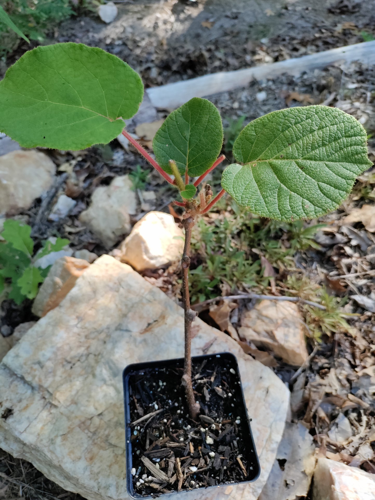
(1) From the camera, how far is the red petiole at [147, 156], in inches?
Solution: 8.9in
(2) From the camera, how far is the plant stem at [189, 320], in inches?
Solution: 11.3in
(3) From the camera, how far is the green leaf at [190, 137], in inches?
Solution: 10.1in
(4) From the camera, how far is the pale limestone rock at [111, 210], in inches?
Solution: 24.2in
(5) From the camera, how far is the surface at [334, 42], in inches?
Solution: 32.9in
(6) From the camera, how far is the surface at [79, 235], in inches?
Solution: 24.4in
